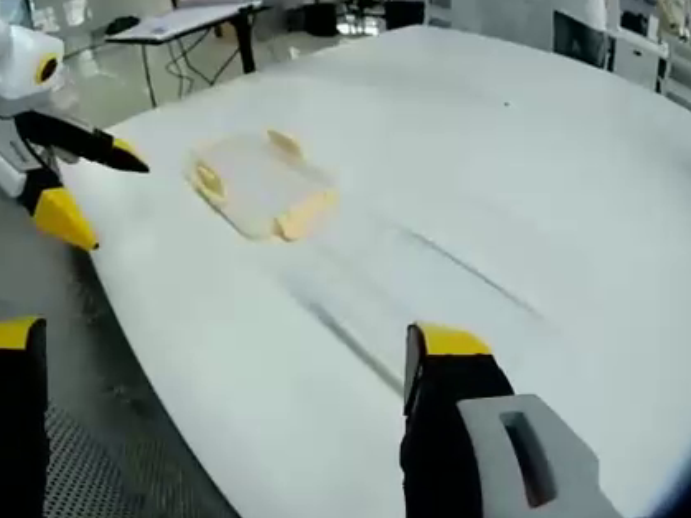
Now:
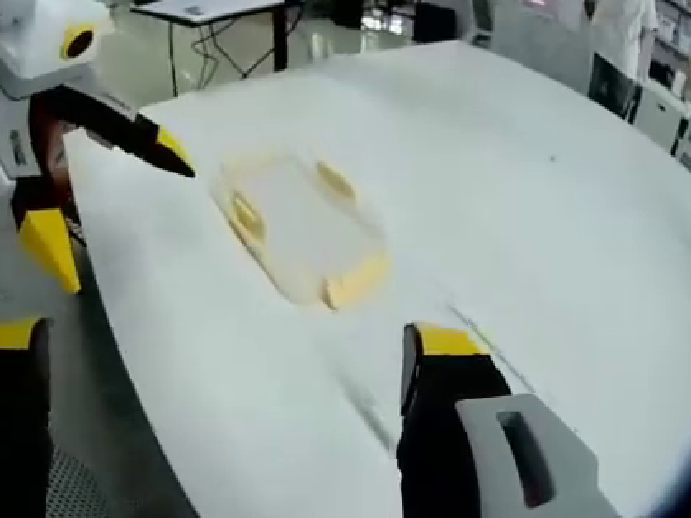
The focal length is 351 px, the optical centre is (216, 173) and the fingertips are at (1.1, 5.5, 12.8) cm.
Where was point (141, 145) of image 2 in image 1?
[102, 153]
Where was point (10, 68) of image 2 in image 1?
[0, 93]
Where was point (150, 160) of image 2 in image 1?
[110, 164]
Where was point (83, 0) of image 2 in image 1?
[53, 39]
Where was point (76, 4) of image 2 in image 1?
[46, 40]
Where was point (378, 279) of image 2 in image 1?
[328, 214]
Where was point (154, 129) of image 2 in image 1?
[109, 138]
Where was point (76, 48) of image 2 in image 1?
[46, 73]
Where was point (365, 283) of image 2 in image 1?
[313, 217]
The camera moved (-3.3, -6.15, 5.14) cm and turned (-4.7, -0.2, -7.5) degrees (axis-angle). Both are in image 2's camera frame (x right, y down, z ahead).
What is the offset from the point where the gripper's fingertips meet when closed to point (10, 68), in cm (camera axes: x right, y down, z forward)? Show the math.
In image 1: (0, 93)
Lens distortion: too large to triangulate
Depth by eye: about 17.8 cm
Right of the camera: about -12.4 cm
Down from the camera: about -6.4 cm
From the fingertips = (right, down, depth) - fingertips = (-12.4, -6.4, 17.8) - (1.1, 5.5, 12.8) = (-13.5, -11.9, 5.0) cm
Between the fingers? no
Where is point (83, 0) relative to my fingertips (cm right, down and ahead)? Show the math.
In image 1: (53, 39)
Lens distortion: too large to triangulate
Depth by eye: about 19.4 cm
Right of the camera: about -8.6 cm
Down from the camera: about -11.1 cm
From the fingertips = (right, down, depth) - fingertips = (-8.6, -11.1, 19.4) - (1.1, 5.5, 12.8) = (-9.7, -16.6, 6.6) cm
Between the fingers? no
